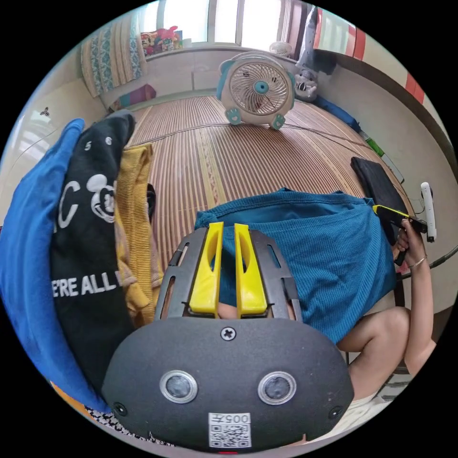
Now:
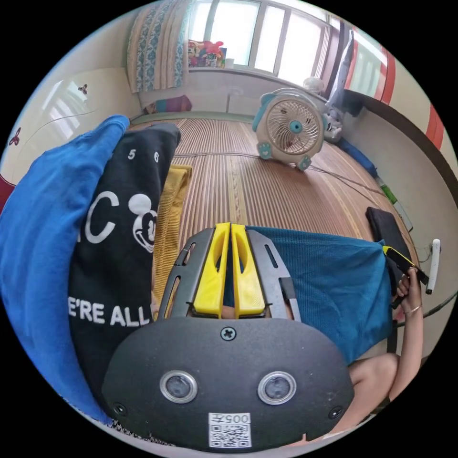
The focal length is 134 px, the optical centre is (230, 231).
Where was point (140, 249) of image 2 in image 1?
[98, 220]
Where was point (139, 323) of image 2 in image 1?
[104, 289]
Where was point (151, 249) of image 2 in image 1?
[111, 219]
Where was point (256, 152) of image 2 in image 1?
[226, 120]
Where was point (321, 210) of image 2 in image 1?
[302, 164]
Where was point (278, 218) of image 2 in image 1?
[257, 180]
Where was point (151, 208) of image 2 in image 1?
[107, 184]
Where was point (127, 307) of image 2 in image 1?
[92, 275]
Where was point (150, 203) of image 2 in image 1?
[106, 180]
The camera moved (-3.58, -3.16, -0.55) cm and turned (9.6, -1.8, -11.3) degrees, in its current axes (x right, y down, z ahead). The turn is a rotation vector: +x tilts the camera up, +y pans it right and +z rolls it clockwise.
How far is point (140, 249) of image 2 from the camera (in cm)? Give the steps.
Same point in image 1: (98, 220)
Lens distortion: too large to triangulate
Estimated depth ≈ 9.4 cm
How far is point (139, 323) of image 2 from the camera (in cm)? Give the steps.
Same point in image 1: (104, 289)
Lens distortion: too large to triangulate
Estimated depth ≈ 7.2 cm
